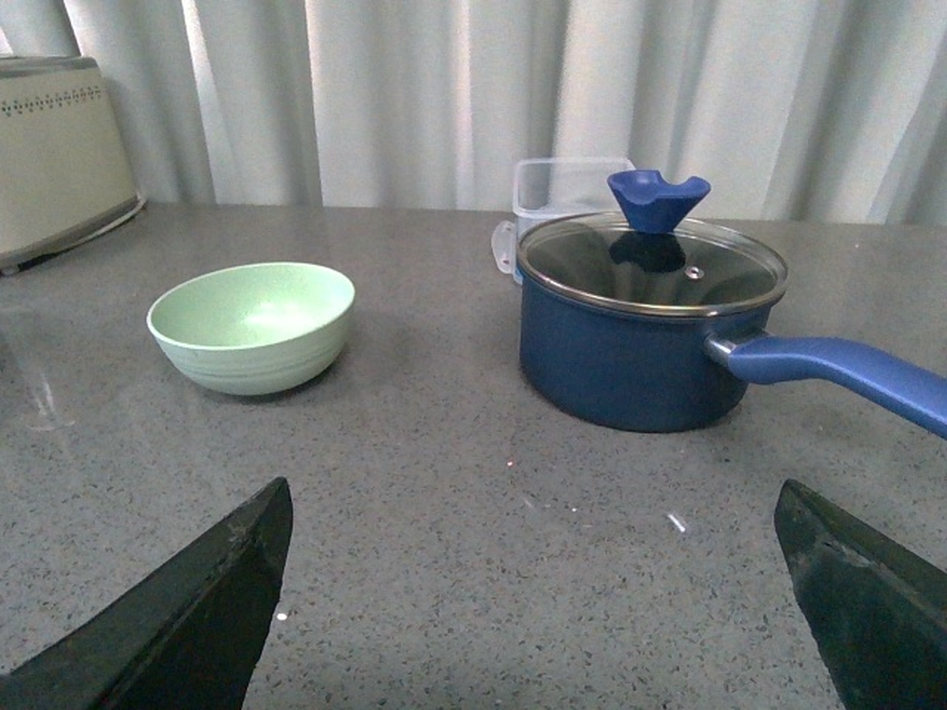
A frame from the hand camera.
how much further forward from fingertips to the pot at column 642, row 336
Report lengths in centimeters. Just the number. 21.4
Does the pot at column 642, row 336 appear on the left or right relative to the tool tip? right
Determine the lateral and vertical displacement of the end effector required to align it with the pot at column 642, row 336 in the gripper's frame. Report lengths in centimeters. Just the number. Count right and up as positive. (8.5, -8.1)
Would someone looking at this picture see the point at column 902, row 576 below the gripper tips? yes
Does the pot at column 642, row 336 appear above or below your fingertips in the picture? above
